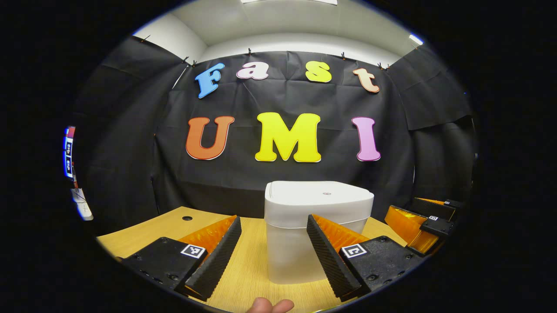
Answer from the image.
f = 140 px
Operator: In this picture, how far from the camera is the surface at (x=370, y=188)? Tell me briefly.
Robot: It's roughly 64.0 centimetres from the lens.
Operator: In this picture, how far from the camera is the surface at (x=319, y=243)? Tell me briefly.
Robot: It's roughly 9.7 centimetres from the lens.
Operator: In this picture, how far from the camera is the surface at (x=225, y=104)? Tell me briefly.
Robot: It's roughly 71.6 centimetres from the lens.
